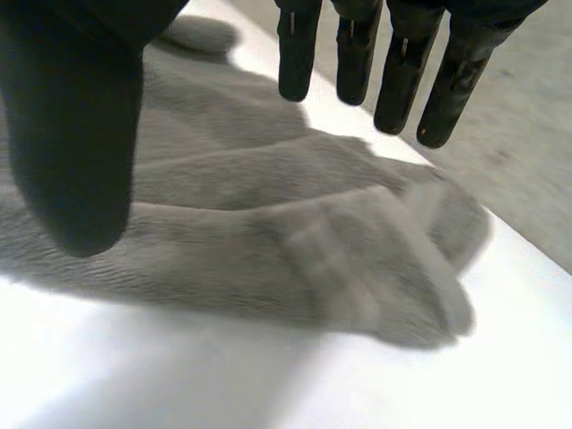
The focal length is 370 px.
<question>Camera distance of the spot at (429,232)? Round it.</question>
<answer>28 cm</answer>
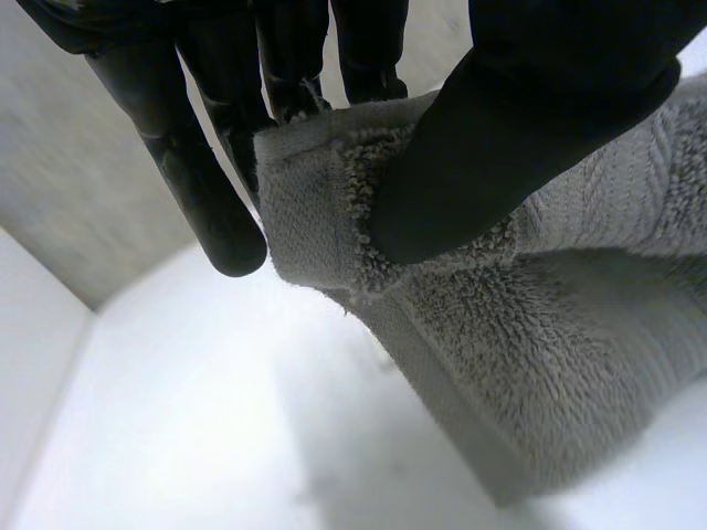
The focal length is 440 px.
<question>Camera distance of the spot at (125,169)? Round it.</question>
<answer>66 cm</answer>
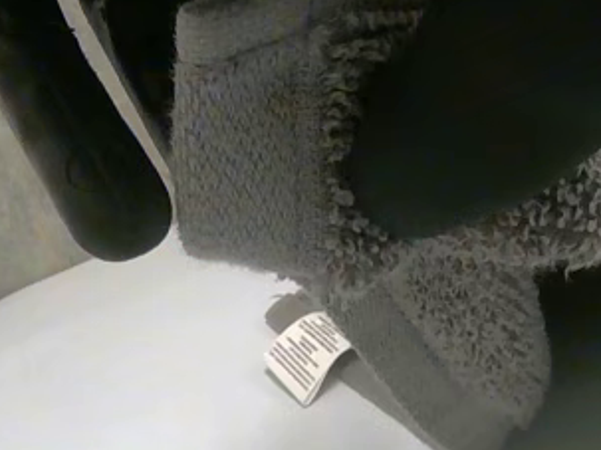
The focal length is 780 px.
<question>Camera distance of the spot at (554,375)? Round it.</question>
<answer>28 cm</answer>
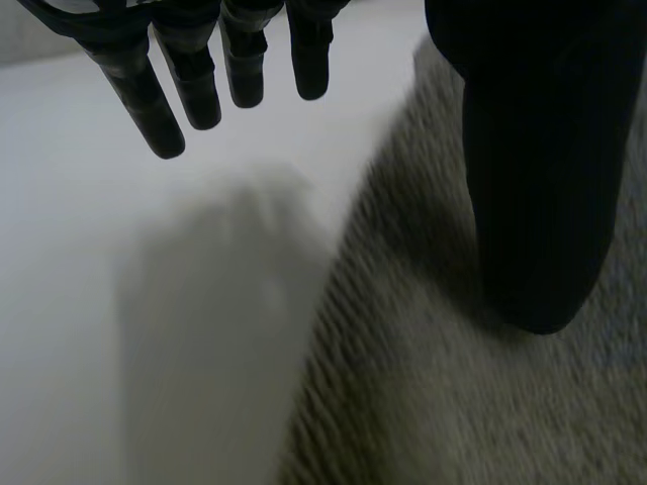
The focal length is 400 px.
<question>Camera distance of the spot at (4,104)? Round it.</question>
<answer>38 cm</answer>
